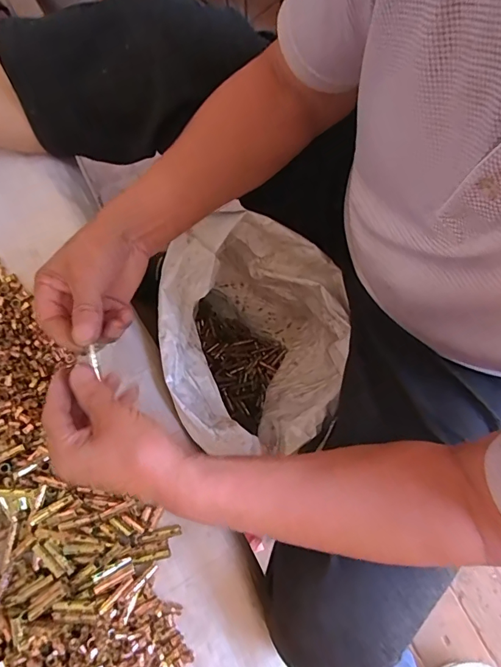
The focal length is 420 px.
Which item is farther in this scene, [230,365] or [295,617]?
[230,365]

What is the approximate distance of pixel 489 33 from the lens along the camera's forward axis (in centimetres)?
21.3

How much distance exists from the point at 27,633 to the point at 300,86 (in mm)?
567

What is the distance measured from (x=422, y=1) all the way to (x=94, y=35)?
0.337 metres

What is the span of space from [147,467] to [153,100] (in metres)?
0.372

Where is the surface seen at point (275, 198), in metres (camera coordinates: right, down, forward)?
(0.030, -0.163, 0.511)

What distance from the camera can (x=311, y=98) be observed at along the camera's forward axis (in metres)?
0.401

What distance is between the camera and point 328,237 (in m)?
0.530

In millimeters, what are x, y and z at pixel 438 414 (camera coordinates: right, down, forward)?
(183, 79, 413)

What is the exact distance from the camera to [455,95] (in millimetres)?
246

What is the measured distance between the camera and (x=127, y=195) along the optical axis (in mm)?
407

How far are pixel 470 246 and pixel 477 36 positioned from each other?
0.116m

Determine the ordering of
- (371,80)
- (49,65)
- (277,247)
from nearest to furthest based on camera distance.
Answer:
1. (371,80)
2. (49,65)
3. (277,247)

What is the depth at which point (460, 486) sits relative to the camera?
29.9cm

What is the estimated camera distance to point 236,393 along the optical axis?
2.677 feet

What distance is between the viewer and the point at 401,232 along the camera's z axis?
34.7 cm

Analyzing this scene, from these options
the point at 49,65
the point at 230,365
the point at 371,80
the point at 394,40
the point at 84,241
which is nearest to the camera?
the point at 394,40

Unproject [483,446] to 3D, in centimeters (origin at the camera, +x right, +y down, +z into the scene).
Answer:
(17.3, 8.4, 31.5)

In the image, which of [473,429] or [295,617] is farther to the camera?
[473,429]

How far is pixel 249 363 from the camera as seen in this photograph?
0.816m

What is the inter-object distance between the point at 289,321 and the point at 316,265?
19.4cm

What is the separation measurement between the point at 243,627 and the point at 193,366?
26.6 cm
